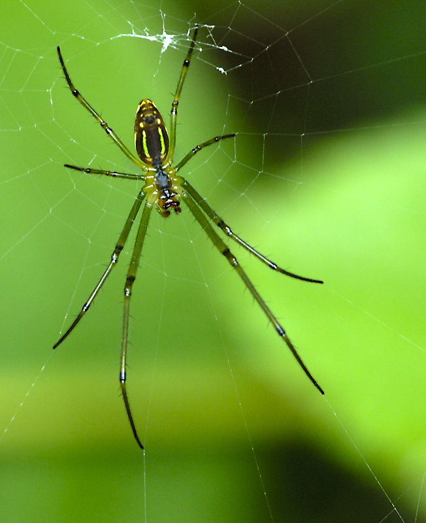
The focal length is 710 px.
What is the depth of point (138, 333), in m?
0.07
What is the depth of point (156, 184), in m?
0.07
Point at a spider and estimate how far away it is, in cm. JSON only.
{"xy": [164, 202], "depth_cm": 7.4}
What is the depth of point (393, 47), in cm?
7.2
